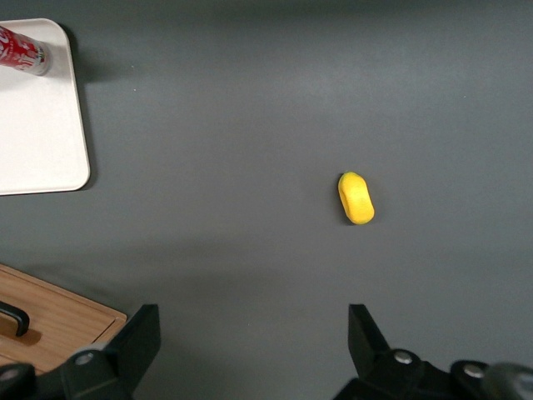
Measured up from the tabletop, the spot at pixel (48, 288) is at 0.6 inches.
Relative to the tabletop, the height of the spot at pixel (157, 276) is 0.0 inches.
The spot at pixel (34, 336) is 4.8 inches above the tabletop.
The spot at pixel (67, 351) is 4.9 inches above the tabletop.
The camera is 20.9 inches above the tabletop.
